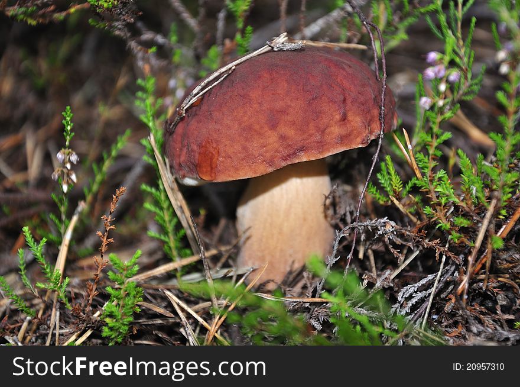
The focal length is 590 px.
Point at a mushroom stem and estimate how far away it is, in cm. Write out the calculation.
Position in the image: (285, 218)
Endpoints: (259, 282), (313, 160)
Size in the image = √((313 - 259)² + (282 - 160)²) = 133 px
Real size ≈ 4.8 cm
Depth = focal length × real size / size in the image = 590 × 4.8 / 133 = 21.3 cm
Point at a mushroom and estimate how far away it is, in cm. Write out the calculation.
Position in the image: (280, 145)
Endpoints: (237, 264), (324, 50)
Size in the image = √((324 - 237)² + (264 - 50)²) = 231 px
Real size ≈ 7.1 cm
Depth = focal length × real size / size in the image = 590 × 7.1 / 231 = 18.1 cm
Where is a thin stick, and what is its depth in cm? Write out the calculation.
Position in the image: (62, 262)
Endpoints: (46, 345), (81, 200)
Size in the image = √((81 - 46)² + (345 - 200)²) = 149 px
Real size ≈ 5.2 cm
Depth = focal length × real size / size in the image = 590 × 5.2 / 149 = 20.6 cm
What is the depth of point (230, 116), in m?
0.180
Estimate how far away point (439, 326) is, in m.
0.177
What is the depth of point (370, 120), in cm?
18.2
